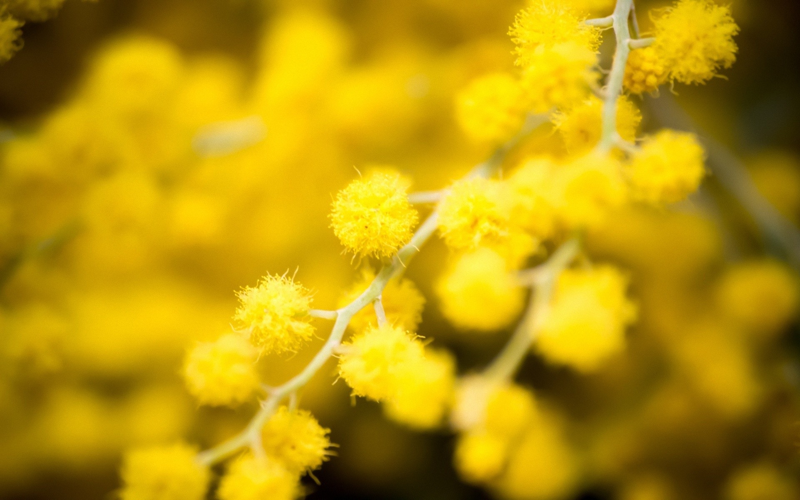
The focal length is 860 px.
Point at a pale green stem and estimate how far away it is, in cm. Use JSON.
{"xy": [346, 318], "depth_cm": 6.4}
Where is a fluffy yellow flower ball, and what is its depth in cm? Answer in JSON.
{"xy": [586, 318], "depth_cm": 5.7}
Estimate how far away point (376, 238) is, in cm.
6.6
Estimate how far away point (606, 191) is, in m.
0.057
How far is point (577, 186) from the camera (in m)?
0.057
